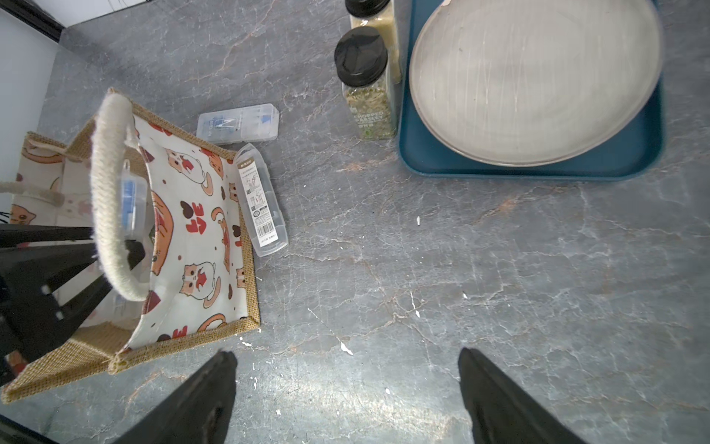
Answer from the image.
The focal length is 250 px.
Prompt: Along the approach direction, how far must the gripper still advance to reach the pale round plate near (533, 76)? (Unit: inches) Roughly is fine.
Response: About 9 in

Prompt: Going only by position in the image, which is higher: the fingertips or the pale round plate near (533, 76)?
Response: The pale round plate near (533, 76)

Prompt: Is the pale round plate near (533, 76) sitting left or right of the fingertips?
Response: Right

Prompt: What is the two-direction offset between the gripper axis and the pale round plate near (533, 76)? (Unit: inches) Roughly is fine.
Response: Right 7 in, then up 4 in

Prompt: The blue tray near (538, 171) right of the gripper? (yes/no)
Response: Yes

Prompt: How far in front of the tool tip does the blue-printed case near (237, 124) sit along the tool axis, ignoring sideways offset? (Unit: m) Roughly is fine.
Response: About 0.29 m

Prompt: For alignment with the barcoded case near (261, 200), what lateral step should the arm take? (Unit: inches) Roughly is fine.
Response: Left 4 in

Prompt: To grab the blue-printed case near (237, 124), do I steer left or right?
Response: Left

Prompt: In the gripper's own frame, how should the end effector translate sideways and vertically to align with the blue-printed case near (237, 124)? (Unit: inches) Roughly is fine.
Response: Left 6 in, then up 2 in

